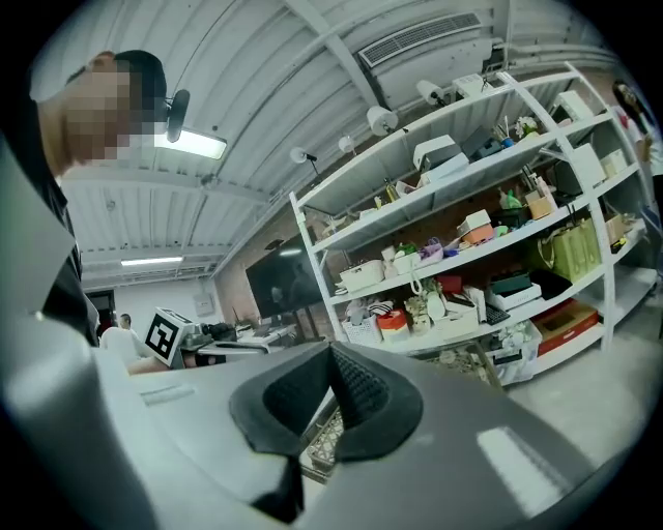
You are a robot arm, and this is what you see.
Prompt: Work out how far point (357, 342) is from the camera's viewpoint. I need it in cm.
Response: About 104.0cm.

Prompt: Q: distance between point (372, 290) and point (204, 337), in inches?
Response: Around 34.1in.

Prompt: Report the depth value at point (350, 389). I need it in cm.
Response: About 8.2cm from the camera.

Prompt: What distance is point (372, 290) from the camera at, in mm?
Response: Maybe 940mm.

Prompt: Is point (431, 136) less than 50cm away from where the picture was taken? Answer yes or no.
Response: no

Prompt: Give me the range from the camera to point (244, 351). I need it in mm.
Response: 197mm from the camera.

